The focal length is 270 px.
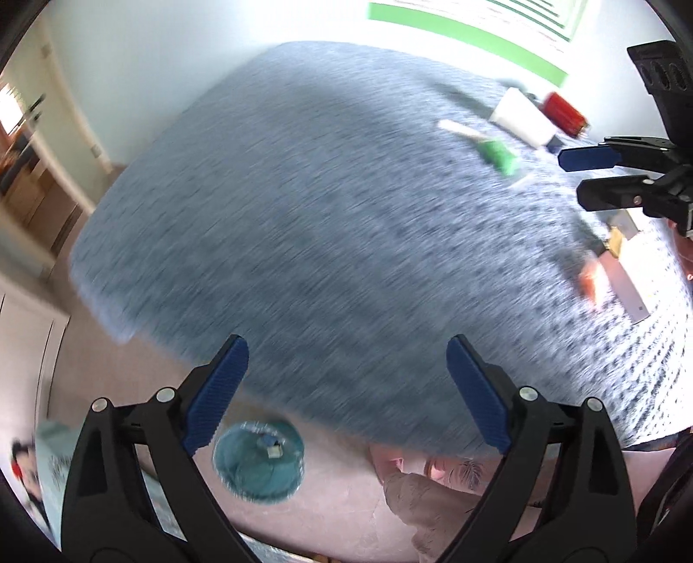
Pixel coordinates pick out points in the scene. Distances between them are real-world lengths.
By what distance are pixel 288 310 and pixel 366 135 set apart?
0.700 feet

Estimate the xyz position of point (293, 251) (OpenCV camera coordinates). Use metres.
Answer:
(-0.044, -0.015, 0.208)

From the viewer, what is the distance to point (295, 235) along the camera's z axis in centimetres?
21.4

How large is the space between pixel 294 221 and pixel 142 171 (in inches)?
9.53

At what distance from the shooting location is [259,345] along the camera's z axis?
17.6cm

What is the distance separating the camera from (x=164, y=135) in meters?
0.29

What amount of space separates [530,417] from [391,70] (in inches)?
20.59

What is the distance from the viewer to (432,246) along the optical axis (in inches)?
8.47

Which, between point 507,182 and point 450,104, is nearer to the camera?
point 507,182

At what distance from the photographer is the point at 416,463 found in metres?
0.73

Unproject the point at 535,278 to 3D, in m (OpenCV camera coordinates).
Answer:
(0.176, 0.007, 0.207)

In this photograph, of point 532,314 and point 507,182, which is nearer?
point 532,314

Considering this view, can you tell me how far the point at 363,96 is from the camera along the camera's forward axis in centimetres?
32.3

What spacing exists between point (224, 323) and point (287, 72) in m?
0.43

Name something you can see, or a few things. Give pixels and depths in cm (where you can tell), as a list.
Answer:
- white paper cup (522,115): 27.4 cm
- bed (325,208): 22.7 cm
- pale stick (458,129): 29.7 cm
- red can (563,113)
- teal trash bin (258,466): 61.9 cm
- green wrapper (497,156): 26.7 cm

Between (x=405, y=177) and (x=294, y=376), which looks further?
(x=405, y=177)

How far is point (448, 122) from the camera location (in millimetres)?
302

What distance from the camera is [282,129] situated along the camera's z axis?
278 mm
